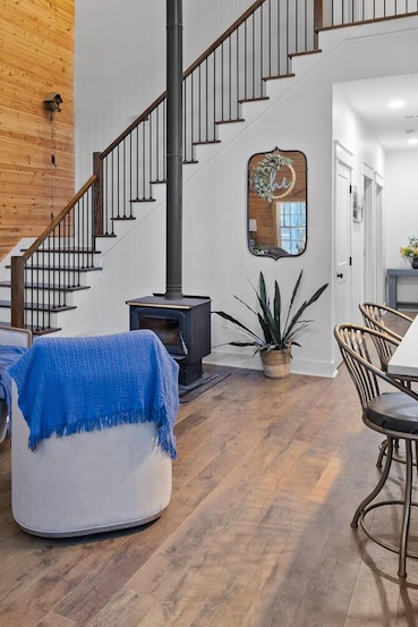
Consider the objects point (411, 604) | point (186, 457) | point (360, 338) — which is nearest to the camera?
point (411, 604)

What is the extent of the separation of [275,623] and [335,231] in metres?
3.97

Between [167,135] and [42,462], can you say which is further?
[167,135]

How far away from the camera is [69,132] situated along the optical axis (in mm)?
7579

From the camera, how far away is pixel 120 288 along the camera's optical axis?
6230 mm

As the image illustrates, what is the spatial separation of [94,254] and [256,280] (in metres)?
1.78

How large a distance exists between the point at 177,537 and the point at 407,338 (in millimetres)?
1307

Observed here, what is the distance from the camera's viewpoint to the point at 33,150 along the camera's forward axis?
272 inches

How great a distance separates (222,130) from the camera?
5743 mm

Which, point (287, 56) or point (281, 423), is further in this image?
point (287, 56)

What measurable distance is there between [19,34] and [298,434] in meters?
5.59

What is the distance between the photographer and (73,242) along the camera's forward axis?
7.01 metres

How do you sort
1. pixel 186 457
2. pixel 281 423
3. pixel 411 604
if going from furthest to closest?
pixel 281 423, pixel 186 457, pixel 411 604

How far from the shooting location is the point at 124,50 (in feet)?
24.0

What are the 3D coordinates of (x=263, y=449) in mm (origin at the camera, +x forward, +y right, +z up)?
(3684, 319, -795)

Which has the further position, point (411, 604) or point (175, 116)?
point (175, 116)

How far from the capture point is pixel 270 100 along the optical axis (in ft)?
18.0

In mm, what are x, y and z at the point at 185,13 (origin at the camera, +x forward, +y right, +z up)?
(6920, -295, 3798)

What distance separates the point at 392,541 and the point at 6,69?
6.10 meters

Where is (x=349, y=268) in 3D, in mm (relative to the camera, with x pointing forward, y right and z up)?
(6380, 1508, 513)

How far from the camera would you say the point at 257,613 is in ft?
7.24

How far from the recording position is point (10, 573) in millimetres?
2383

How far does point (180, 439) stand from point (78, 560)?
4.65ft
